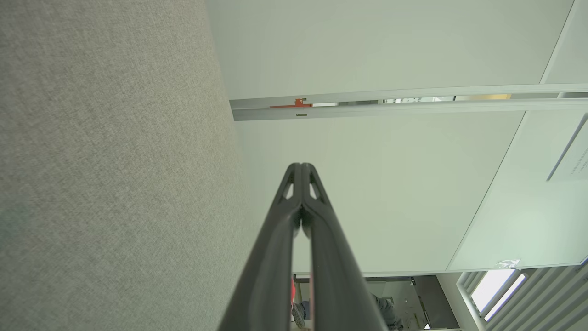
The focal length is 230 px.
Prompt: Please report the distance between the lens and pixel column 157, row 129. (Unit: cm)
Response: 21.0 cm from the camera.

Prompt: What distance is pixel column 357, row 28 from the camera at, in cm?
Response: It's 60.9 cm away.

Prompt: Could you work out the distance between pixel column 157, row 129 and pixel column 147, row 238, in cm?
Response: About 10.0 cm, straight-line.

